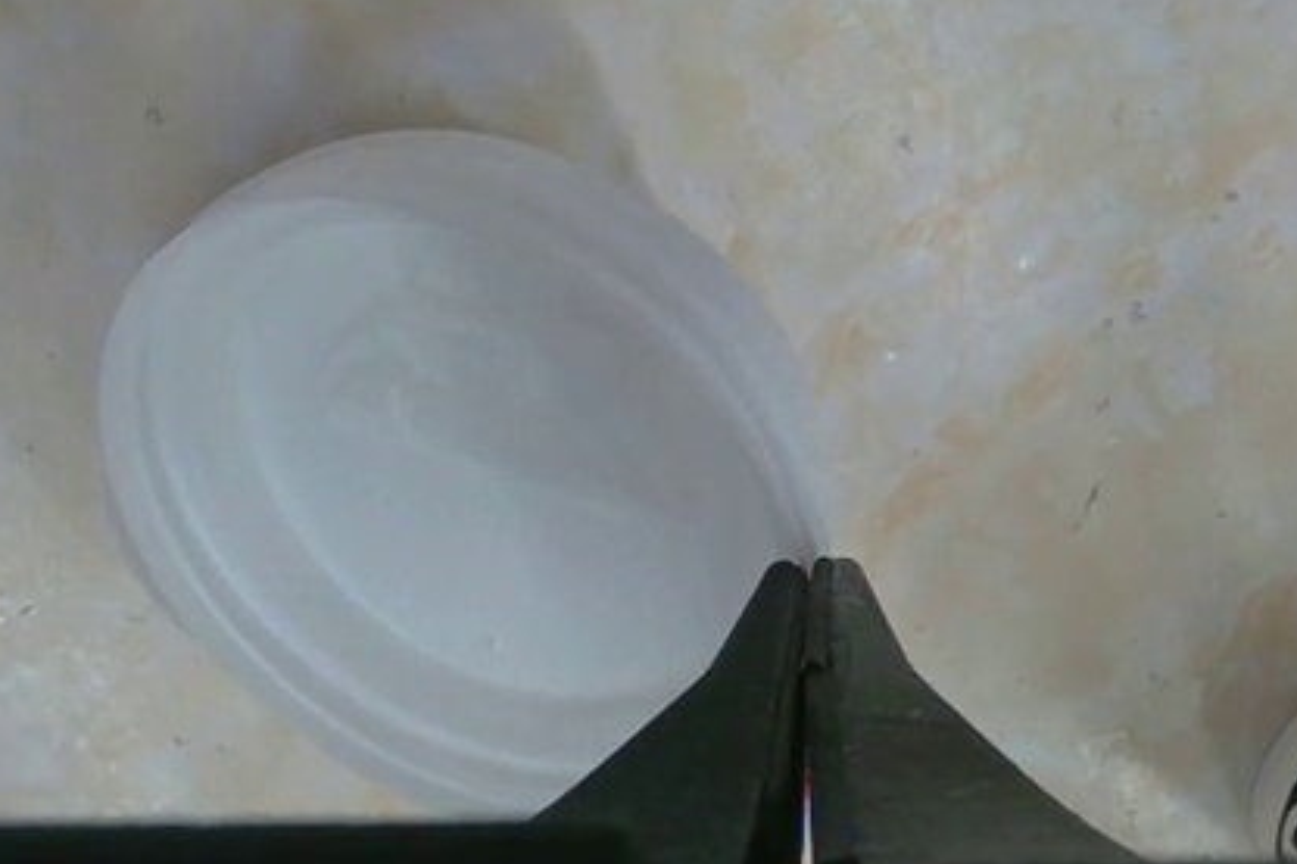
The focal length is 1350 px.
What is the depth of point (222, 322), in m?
0.162
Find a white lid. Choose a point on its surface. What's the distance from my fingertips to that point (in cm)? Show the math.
Where the fingertips would meet: pixel (810, 593), depth ~ 14.9 cm
White lid: pixel (453, 388), depth ~ 16.4 cm
Forward = object depth - fingertip depth = 16.4 - 14.9 = 1.5 cm
Right of the fingertips ~ -4.3 cm
Down from the fingertips ~ -2.3 cm
Straight-line distance = sqrt(forward**2 + right**2 + down**2) = sqrt(1.5**2 + (-4.3)**2 + (-2.3)**2) = 5.1 cm
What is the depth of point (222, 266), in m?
0.160
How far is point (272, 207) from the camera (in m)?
0.156
